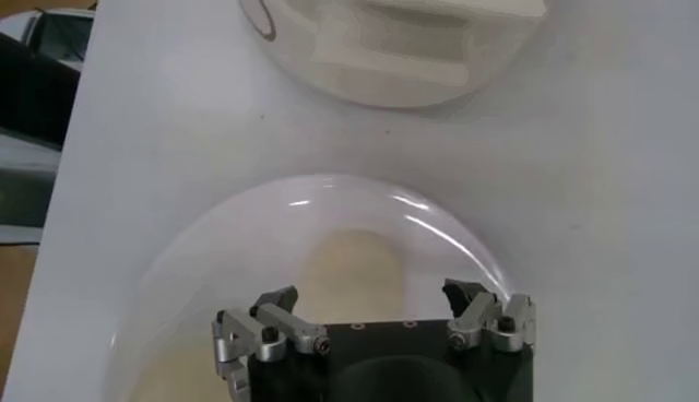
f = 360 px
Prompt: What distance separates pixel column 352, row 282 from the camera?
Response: Its depth is about 290 mm.

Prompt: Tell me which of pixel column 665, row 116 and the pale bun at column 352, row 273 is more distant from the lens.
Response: Pixel column 665, row 116, I'd say.

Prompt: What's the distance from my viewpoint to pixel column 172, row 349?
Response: Depth: 267 mm.

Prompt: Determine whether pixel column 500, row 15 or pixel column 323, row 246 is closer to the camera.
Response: Pixel column 500, row 15 is nearer the lens.

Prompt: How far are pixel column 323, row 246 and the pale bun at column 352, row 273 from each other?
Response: I'd say 32 mm.

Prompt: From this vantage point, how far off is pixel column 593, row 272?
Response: I'd say 319 mm.

